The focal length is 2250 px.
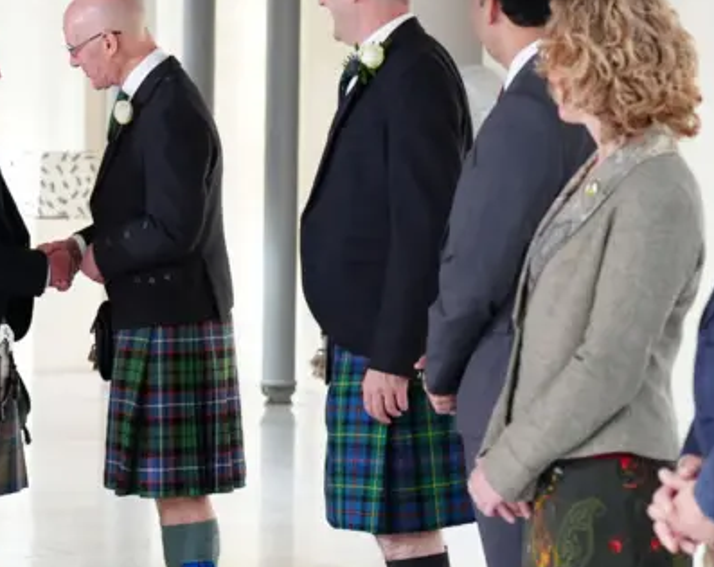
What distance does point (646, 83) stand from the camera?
3345 millimetres

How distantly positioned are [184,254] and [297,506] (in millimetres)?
3639

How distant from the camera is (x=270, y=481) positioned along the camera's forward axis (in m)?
9.40

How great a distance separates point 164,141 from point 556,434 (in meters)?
2.01

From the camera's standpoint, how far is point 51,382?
14783mm

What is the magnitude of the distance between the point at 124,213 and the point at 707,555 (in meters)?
2.55

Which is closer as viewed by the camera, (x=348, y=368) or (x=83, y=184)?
(x=348, y=368)

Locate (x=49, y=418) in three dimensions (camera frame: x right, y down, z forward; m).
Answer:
(-1.68, 0.74, 12.33)

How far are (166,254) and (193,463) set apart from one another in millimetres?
508

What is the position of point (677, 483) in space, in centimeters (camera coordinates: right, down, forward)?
(40, 25, 285)

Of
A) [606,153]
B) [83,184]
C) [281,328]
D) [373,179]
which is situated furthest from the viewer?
[83,184]

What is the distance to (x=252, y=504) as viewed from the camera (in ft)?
28.3

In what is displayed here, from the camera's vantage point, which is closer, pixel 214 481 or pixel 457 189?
pixel 457 189

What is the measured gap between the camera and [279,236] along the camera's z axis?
43.1 feet

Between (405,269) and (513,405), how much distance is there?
3.00ft

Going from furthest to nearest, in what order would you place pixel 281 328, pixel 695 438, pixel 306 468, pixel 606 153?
pixel 281 328 → pixel 306 468 → pixel 606 153 → pixel 695 438

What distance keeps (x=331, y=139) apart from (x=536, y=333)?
1.23 m

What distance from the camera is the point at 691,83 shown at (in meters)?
3.39

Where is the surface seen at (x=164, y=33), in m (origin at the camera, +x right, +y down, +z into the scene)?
(-1.35, -1.75, 15.82)

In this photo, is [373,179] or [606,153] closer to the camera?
[606,153]

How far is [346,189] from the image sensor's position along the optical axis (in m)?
4.49

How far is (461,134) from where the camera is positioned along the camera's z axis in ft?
14.9

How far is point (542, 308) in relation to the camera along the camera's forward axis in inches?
134
